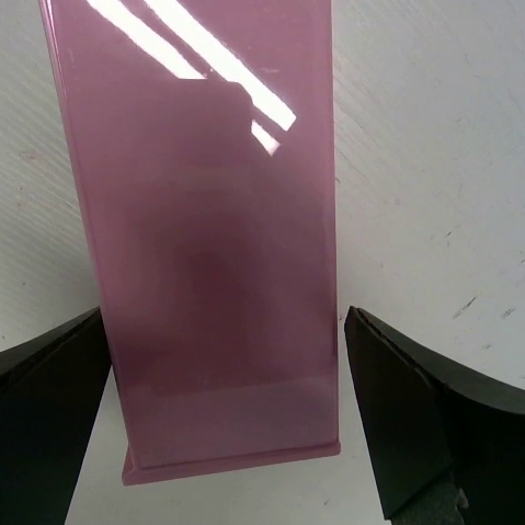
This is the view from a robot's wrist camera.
Check whether the pink tray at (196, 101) sits less than 0.029 meters away from the jaw tips.
(A) No
(B) Yes
A

